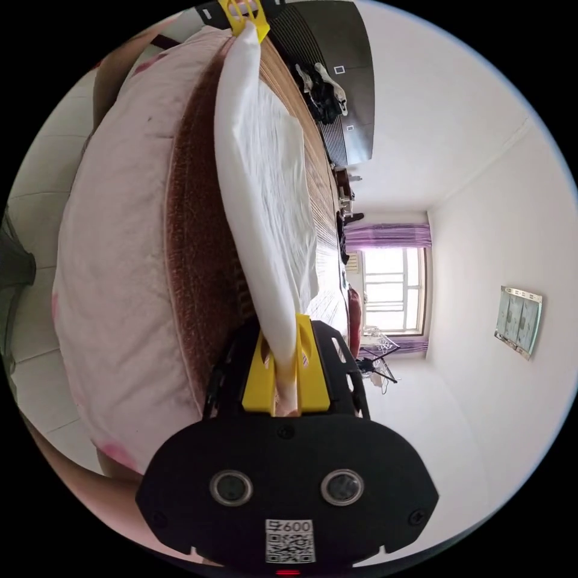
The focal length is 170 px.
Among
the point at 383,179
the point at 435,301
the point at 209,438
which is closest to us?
the point at 209,438

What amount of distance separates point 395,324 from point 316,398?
485.6cm

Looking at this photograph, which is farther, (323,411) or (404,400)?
(404,400)

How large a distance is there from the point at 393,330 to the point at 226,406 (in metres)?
4.886

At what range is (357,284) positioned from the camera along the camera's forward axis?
4.122m

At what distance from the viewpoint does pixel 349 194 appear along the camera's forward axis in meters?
2.046

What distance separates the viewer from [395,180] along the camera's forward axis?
2.114 metres

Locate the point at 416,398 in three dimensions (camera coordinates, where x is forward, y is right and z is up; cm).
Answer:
(237.3, 248.4, -196.7)

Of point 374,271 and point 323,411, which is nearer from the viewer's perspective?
point 323,411

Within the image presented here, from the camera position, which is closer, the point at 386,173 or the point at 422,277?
the point at 386,173

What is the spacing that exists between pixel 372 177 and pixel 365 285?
262.0 cm

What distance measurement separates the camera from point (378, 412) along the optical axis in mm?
2329

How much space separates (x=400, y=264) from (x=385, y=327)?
1682 mm

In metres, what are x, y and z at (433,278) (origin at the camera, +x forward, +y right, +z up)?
(3.258, 3.534, 0.436)

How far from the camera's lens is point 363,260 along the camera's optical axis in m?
3.966

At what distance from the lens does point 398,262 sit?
12.109ft

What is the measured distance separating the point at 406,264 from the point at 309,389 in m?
4.682

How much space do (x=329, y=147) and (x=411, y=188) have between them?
2.007 m

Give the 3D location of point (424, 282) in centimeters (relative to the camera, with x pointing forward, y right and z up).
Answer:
(338.1, 333.9, 33.5)

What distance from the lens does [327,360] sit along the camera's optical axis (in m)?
0.079

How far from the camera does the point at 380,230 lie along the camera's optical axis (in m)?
3.545

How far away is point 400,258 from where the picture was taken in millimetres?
3652

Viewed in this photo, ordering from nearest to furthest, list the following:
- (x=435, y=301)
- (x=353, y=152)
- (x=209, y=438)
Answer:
(x=209, y=438)
(x=353, y=152)
(x=435, y=301)
